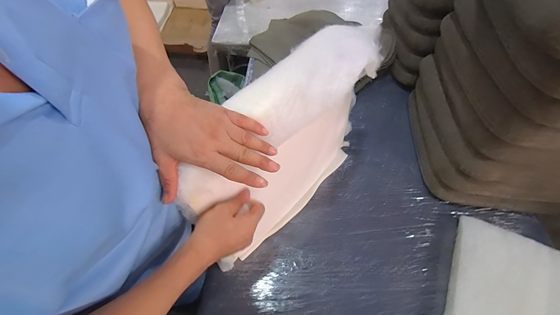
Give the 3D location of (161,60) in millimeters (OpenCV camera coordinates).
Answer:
(-154, -125, 314)

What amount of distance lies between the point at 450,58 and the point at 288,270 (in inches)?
27.91

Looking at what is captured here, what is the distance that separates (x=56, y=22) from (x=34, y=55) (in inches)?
1.30

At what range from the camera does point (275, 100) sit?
359 millimetres

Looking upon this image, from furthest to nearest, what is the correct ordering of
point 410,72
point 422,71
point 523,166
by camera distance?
point 410,72
point 422,71
point 523,166

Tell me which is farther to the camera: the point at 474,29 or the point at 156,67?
the point at 474,29

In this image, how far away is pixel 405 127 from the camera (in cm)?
84.6

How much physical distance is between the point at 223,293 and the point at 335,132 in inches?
19.56

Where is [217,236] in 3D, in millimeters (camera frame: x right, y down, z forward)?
(-92, 116, 356)

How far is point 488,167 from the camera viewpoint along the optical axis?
556 millimetres

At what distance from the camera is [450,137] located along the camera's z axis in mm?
637

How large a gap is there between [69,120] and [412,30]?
1000 millimetres

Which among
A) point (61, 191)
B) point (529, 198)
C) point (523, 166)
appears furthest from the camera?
point (529, 198)

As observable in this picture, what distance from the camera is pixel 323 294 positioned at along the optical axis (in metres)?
0.577

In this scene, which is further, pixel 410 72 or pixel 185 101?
pixel 410 72

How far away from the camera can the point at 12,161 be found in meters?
0.156

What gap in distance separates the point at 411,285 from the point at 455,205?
267 millimetres

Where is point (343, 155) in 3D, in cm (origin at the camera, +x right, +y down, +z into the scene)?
(20.1, -0.5, 77.0)

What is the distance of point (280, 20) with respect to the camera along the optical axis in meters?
1.206

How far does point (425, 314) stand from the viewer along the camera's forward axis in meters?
0.559

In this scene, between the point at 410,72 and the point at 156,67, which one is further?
the point at 410,72

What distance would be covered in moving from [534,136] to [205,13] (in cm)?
247.8

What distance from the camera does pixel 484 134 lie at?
1.765 ft
